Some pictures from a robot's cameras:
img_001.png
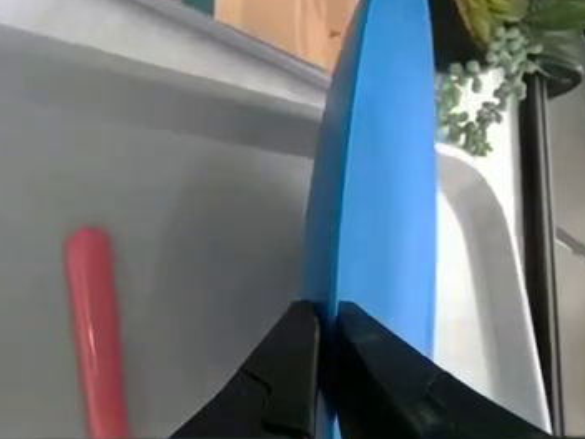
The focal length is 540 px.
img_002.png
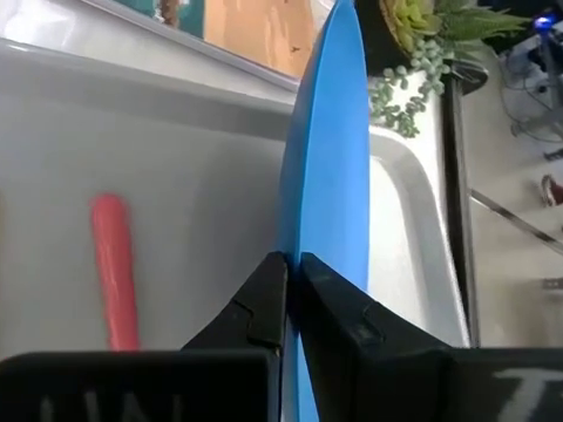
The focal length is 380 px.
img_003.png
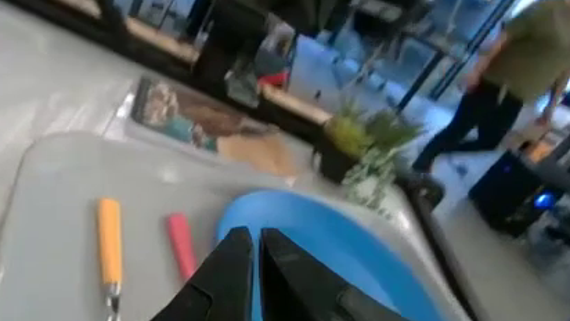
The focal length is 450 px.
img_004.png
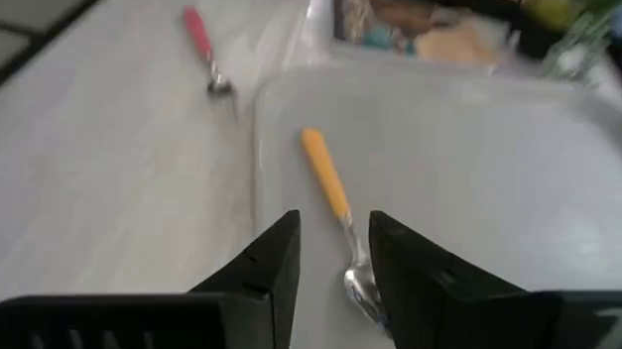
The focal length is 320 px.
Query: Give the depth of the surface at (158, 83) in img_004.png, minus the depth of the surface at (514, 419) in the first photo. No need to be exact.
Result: 10 inches
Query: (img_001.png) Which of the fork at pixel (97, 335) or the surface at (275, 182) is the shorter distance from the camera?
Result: the fork at pixel (97, 335)
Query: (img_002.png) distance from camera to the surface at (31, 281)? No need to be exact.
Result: around 7 inches
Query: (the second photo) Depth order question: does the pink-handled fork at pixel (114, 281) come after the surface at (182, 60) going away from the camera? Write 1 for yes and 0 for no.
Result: 0
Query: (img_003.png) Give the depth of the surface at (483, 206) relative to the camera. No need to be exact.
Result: around 147 inches
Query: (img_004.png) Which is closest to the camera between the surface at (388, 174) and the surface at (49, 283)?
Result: the surface at (49, 283)
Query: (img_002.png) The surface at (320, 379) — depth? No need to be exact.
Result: around 3 inches
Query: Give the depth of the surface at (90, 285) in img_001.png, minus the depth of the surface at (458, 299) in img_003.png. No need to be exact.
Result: -14 inches
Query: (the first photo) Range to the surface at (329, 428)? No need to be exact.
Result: around 4 inches
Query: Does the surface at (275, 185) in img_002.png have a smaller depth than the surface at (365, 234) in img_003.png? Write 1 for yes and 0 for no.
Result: 1
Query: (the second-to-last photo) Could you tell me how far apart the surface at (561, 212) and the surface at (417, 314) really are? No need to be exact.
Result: around 152 inches
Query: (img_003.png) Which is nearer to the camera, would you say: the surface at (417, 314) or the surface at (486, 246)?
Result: the surface at (417, 314)
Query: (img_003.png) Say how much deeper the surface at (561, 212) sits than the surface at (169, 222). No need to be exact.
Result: around 133 inches
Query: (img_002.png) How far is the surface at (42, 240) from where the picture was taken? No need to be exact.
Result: around 7 inches
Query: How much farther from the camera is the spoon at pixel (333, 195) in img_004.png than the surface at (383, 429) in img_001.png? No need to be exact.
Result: 8 inches
